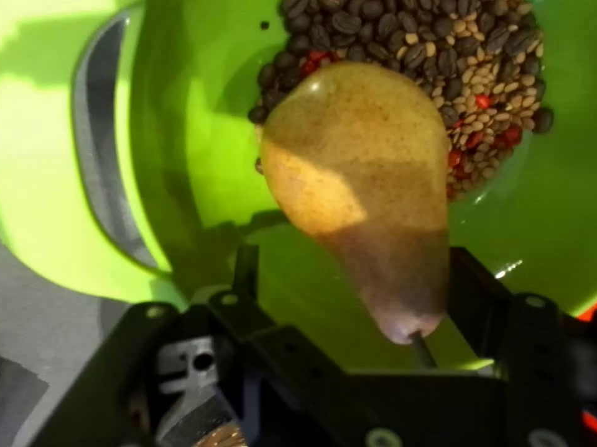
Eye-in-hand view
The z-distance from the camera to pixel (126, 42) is 104 mm.
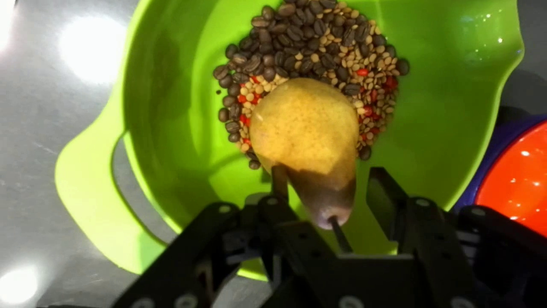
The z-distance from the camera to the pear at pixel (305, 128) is 170 mm.
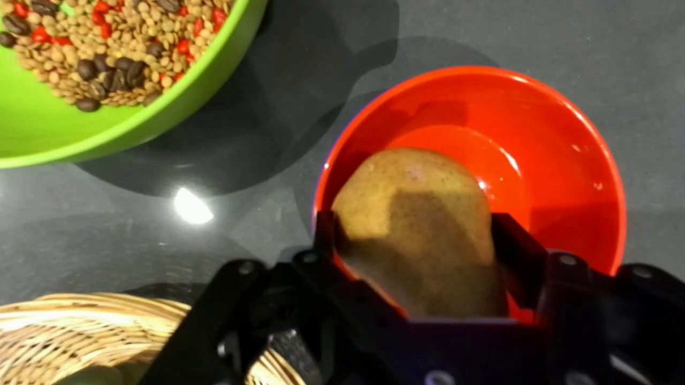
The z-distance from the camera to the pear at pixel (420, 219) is 142 mm.
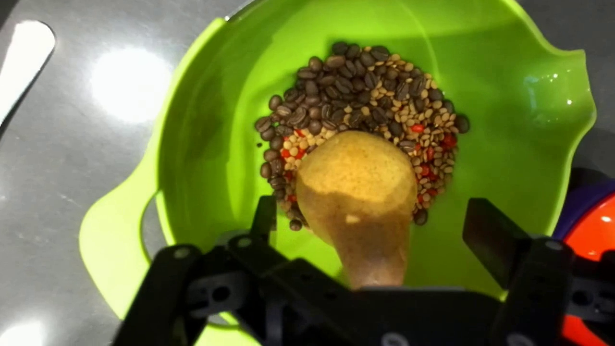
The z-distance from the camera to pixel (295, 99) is 214 mm.
